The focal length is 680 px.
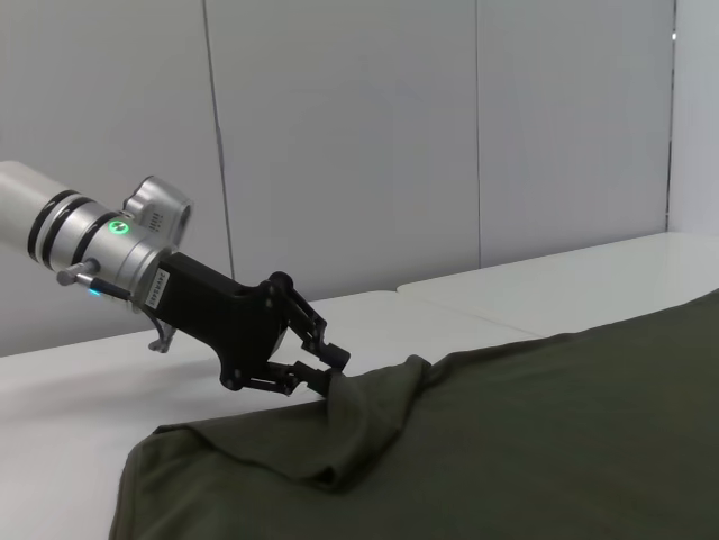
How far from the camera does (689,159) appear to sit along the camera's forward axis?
1.161 meters

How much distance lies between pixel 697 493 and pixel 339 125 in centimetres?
66.2

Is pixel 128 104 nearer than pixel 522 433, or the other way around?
pixel 522 433

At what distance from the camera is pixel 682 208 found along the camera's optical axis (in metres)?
1.189

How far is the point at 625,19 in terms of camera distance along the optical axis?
109.8 cm

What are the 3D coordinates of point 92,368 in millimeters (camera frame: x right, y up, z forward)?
(-267, -94, 670)

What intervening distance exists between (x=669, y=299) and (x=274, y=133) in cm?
51.9

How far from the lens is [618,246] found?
1.140 metres

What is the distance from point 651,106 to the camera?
1.157 m

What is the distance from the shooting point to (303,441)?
473mm

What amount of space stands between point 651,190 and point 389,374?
80.6cm

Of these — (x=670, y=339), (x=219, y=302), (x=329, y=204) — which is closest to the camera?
(x=219, y=302)

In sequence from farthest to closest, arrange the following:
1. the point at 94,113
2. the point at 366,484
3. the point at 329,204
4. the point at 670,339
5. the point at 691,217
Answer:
1. the point at 691,217
2. the point at 329,204
3. the point at 94,113
4. the point at 670,339
5. the point at 366,484

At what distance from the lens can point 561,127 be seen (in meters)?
1.089

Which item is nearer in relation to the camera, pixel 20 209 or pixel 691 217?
pixel 20 209

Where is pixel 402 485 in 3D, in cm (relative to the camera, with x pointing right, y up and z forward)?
(2.2, -12.7, 40.6)

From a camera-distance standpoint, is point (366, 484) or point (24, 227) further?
point (24, 227)

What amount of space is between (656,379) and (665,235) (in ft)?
2.363

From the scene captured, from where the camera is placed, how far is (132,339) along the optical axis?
2.499ft

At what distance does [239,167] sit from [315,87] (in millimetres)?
146

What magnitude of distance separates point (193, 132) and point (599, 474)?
0.618 metres

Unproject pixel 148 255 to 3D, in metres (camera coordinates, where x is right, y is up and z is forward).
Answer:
(-0.160, 0.012, 0.502)

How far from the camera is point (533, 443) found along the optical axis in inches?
17.81
